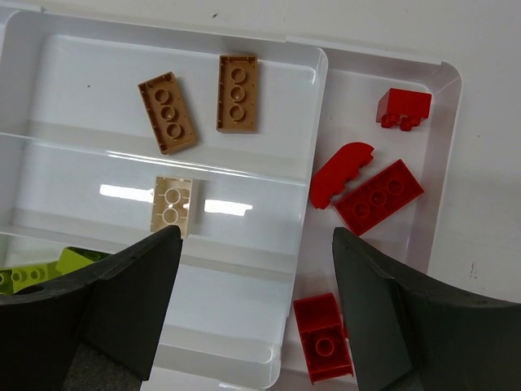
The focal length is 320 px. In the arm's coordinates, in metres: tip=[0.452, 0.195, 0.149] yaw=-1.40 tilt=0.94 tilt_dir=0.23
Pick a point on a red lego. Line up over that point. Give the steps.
Red lego: at (393, 187)
Where the gripper would land: (274, 226)
Offset right in the image ≈ 0.095 m
Offset up in the image ≈ 0.030 m
Image right, in the arm's axes = (cos(yaw), sin(yaw)) = (cos(-1.40), sin(-1.40)) = (0.170, -0.985)
Image up, in the arm's axes = (-sin(yaw), cos(yaw)) = (0.985, 0.170)
Move = offset right · image right + offset up · image up = 0.095 · (0.170, -0.985) + 0.030 · (0.985, 0.170) = (0.046, -0.088) m
Goal = tip + move = (0.452, 0.195) + (0.046, -0.088) = (0.498, 0.107) m
Distance to move = √(0.046² + (-0.088)²) = 0.099 m
Already lined up (within 0.02 m)? 0.099 ≥ 0.02, so no
